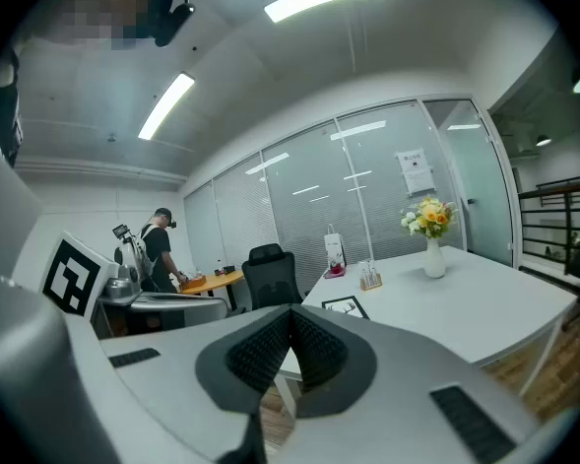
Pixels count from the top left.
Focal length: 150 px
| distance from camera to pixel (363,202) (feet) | 5 |
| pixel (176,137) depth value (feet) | 8 |
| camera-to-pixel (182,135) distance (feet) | 8 |
